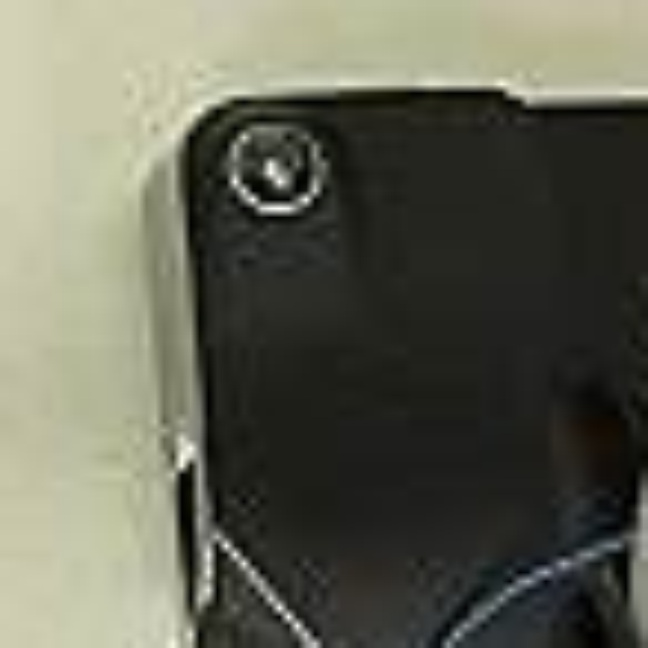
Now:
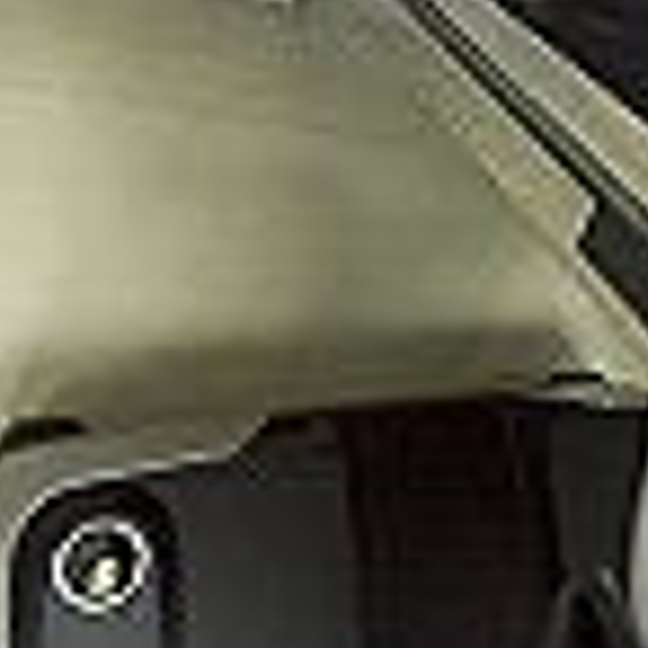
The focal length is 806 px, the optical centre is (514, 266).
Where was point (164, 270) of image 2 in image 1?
[324, 41]
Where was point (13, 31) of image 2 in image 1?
out of view
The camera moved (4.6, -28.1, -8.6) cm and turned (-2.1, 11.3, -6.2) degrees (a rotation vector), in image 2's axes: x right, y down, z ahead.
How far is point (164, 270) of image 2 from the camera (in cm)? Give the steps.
In image 1: (324, 41)
Lens distortion: small
Corrected for the turn = (324, 41) rotated by (2.1, -11.3, 6.2) degrees = (173, -37)
Parallax in y = -37 - 270 = -307 px
Pixels from centre = -37 - 266 = -303 px
Depth = (focal length * move down - pixels from centre * move ahead) / parallax = (806 * (-28.1) - (-303) * (-8.6)) / (-307) = (-22648.6 - 2605.8) / (-307) = -25254.4 / (-307) = 82.3 cm
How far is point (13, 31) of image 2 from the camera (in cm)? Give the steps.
In image 1: out of view, so can't triangulate
Estimated depth: about 77.4 cm
